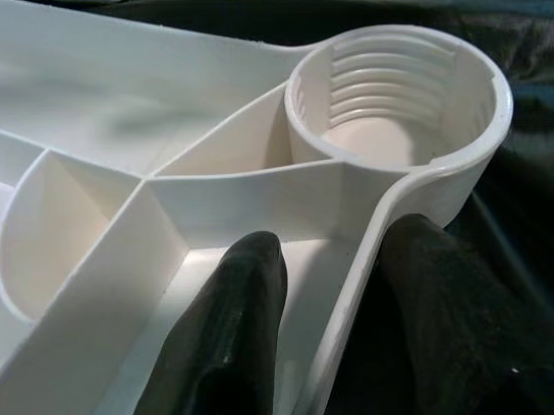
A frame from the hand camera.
The direct distance between the round threaded corner socket seen at [396, 105] and the spot at [499, 228] works out to 5.1 cm.
Seen from the camera, the round threaded corner socket seen at [396, 105] lies at a depth of 13.8 cm.
Measured in 3D, the distance from the spot at [491, 231] to the spot at [292, 134] is 6.4 cm.
